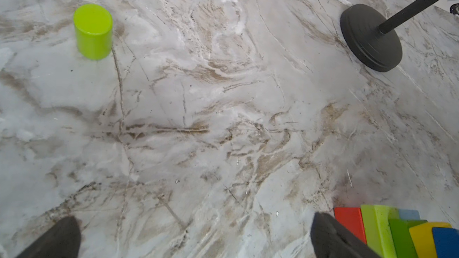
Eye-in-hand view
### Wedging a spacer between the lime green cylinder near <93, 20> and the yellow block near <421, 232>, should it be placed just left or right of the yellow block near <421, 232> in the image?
Left

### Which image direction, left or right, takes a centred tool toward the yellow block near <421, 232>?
Right

